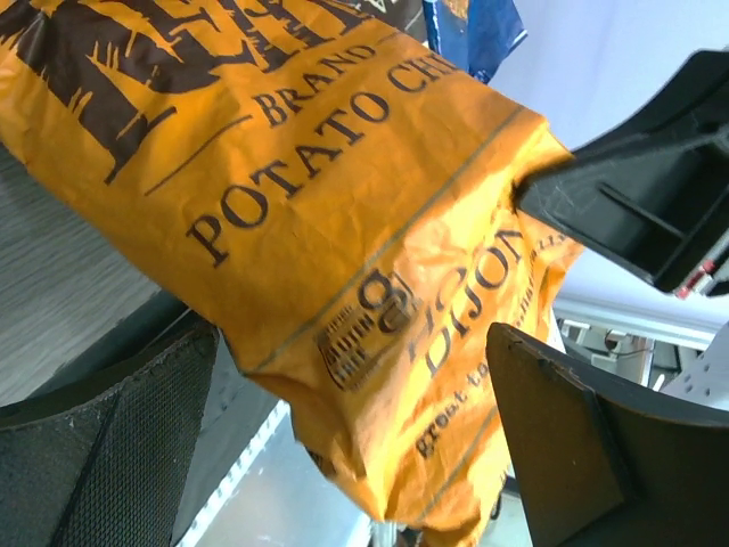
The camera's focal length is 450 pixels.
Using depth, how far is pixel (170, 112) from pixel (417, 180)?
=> 7.3 centimetres
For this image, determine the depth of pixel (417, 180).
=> 13.2 centimetres
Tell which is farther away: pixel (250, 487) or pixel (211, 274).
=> Pixel (250, 487)
